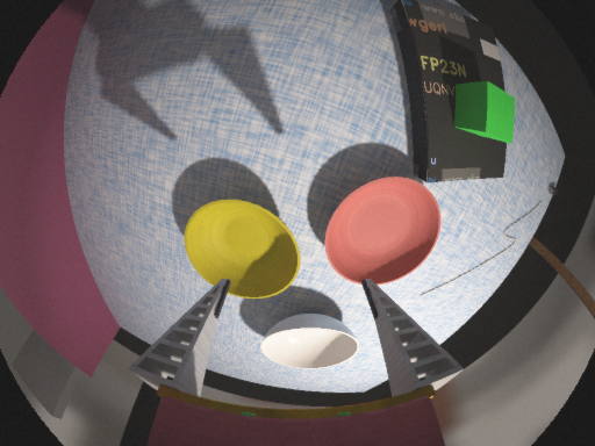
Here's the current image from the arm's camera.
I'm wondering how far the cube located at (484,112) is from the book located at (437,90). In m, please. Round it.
0.05 m

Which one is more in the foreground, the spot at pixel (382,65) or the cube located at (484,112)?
The cube located at (484,112)

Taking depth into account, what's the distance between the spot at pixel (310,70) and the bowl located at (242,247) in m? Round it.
0.23 m

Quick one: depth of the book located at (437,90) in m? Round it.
0.13 m

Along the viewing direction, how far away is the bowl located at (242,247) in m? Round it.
0.26 m

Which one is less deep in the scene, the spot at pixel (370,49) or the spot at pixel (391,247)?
The spot at pixel (370,49)

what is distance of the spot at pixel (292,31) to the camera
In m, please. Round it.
0.14 m

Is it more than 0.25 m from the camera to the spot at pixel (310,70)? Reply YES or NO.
NO

